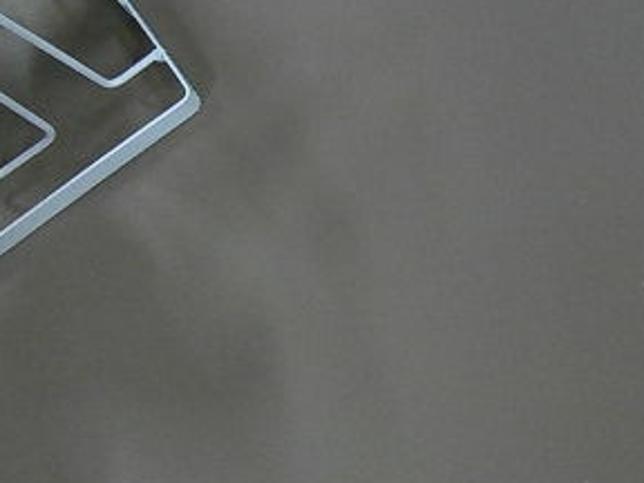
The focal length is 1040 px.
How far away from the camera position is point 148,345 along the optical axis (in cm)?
44.5

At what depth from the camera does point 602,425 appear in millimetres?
397

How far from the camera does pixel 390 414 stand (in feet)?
1.37

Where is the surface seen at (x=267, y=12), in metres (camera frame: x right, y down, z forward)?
(-0.024, -0.101, 0.467)

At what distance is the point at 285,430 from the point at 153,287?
8.3cm

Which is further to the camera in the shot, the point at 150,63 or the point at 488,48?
the point at 150,63

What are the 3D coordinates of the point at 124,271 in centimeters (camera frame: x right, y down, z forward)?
(-8.2, 1.3, 45.5)

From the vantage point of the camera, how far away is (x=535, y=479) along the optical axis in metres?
0.40

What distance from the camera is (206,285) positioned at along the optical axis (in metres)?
0.45

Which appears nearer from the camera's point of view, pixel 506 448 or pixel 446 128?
pixel 506 448

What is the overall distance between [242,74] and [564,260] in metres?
0.16

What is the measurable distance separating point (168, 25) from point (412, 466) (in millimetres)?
222

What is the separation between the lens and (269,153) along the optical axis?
0.45 m

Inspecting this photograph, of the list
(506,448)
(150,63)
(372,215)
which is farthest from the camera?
(150,63)

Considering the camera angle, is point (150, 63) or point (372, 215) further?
point (150, 63)

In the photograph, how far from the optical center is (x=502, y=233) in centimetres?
42.2

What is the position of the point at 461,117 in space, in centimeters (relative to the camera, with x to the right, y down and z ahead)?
(5.9, -5.3, 43.6)

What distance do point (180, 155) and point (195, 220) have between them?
3.0cm

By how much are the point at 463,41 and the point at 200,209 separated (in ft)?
0.44

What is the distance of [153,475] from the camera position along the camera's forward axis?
433mm

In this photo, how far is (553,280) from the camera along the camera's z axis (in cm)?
41.3

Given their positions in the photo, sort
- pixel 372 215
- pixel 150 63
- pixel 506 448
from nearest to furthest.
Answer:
pixel 506 448 → pixel 372 215 → pixel 150 63

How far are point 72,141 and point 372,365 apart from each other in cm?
16.5
